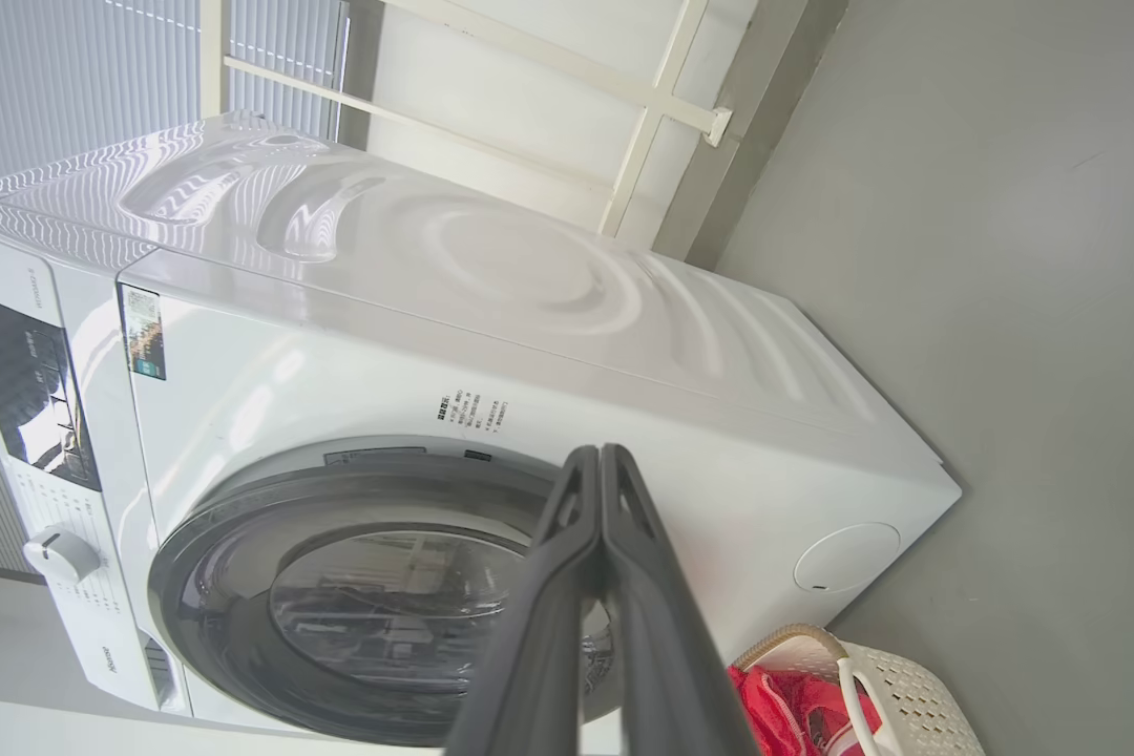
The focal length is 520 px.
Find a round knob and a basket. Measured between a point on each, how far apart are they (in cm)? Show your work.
Round knob: pixel (60, 554), depth ≈ 40.8 cm
Basket: pixel (927, 728), depth ≈ 39.5 cm
Offset in the image plane ≈ 71.6 cm
Depth offset = 40.8 - 39.5 = 1.3 cm
Straight-line distance = √(offset in the image plane² + depth offset²) = √(71.6² + 1.3²) = 71.6 cm
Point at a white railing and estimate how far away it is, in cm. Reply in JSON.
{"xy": [648, 92], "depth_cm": 109.7}
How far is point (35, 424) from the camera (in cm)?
35.8
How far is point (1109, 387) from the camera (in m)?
0.400
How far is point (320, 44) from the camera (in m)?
0.996
